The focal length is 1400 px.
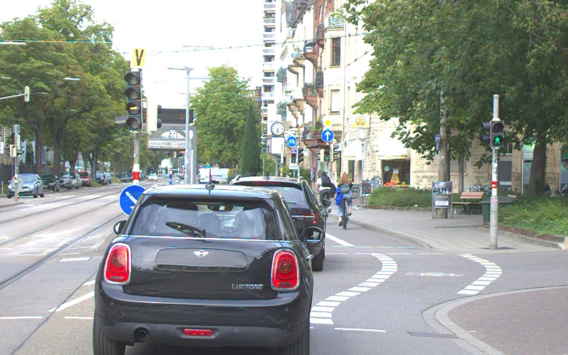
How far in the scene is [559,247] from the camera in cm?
3028

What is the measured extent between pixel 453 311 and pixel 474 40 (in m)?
17.0

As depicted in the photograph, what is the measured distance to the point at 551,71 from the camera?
109 ft

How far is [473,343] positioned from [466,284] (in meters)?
6.94

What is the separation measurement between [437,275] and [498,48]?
1260 centimetres

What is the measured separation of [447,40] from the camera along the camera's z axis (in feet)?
112

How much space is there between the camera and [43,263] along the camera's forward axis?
22.8m

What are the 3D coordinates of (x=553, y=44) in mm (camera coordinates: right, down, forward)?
(6942, -3408, 36010)

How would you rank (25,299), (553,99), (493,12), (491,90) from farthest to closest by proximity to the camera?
(553,99)
(491,90)
(493,12)
(25,299)

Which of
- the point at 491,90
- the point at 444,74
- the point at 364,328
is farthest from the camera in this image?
the point at 444,74

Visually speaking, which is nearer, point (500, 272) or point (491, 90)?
point (500, 272)

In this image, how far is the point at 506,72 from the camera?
37.5m

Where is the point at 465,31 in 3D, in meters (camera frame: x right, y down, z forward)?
(4.42, -3.54, 34.09)

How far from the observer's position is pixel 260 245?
10.3m

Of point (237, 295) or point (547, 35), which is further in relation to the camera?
point (547, 35)

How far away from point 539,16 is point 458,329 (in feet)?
57.9

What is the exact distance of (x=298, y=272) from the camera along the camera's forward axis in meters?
10.3

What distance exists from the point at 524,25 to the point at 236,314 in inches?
913

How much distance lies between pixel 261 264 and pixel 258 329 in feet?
1.63

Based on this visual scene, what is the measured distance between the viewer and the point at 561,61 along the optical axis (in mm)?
33311

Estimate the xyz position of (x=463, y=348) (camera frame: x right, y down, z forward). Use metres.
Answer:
(1.71, 1.62, 13.28)

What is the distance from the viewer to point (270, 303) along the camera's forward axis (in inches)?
401

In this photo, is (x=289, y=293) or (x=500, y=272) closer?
(x=289, y=293)
